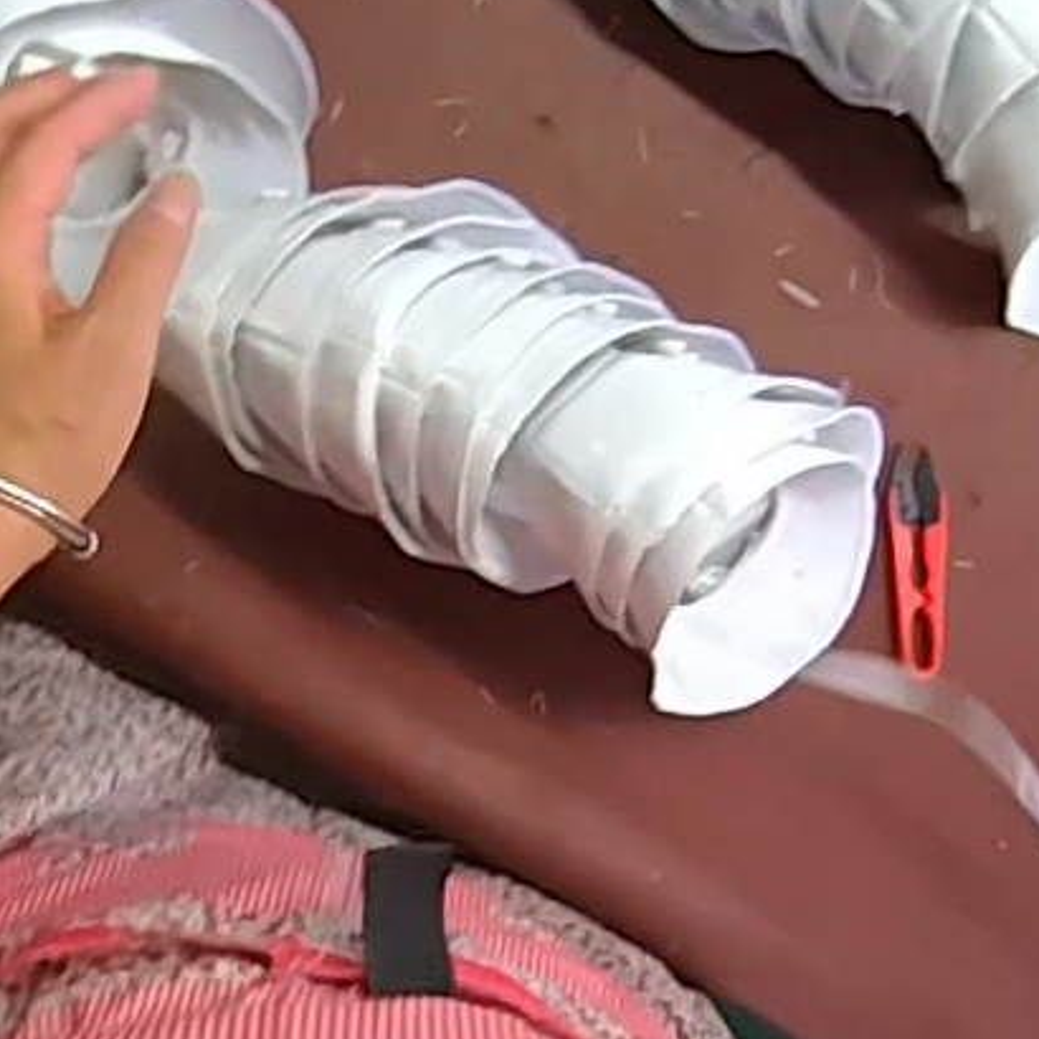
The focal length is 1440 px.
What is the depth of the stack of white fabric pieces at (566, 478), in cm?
57.6
